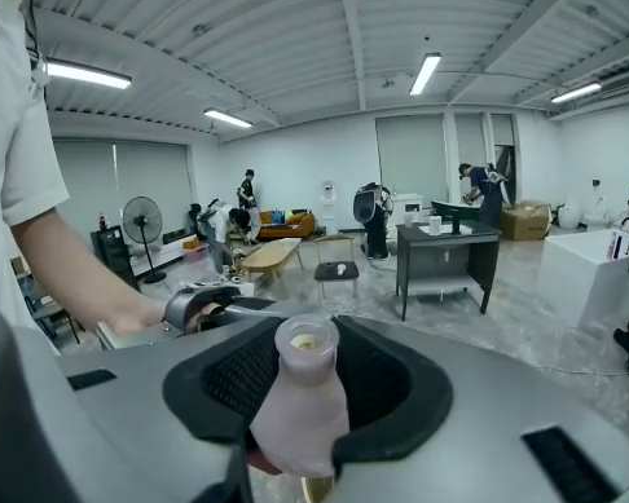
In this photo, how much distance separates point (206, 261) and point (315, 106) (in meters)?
4.012

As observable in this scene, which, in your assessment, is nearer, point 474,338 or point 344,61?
point 474,338

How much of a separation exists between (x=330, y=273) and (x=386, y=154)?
11.627 feet

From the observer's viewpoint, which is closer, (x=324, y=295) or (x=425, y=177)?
(x=324, y=295)

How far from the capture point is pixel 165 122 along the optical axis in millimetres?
2841

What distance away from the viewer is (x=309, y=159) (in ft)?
14.093

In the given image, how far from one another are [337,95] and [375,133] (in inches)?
50.36

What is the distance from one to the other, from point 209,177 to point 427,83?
5.404 m

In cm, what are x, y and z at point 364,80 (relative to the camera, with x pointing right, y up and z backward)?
(83.1, 269.1, -236.4)

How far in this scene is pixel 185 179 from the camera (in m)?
3.942

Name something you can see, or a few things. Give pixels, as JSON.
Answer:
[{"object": "small container", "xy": [300, 418]}]

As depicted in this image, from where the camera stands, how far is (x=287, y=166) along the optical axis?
4.460 m

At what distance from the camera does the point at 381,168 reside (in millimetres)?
4072

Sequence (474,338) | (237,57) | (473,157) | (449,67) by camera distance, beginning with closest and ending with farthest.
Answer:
(474,338)
(237,57)
(449,67)
(473,157)

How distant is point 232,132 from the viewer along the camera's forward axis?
4.380 m

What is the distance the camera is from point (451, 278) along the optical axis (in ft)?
5.725

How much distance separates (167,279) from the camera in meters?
2.889

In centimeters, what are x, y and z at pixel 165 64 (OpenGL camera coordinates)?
(-163.7, 196.0, -118.3)
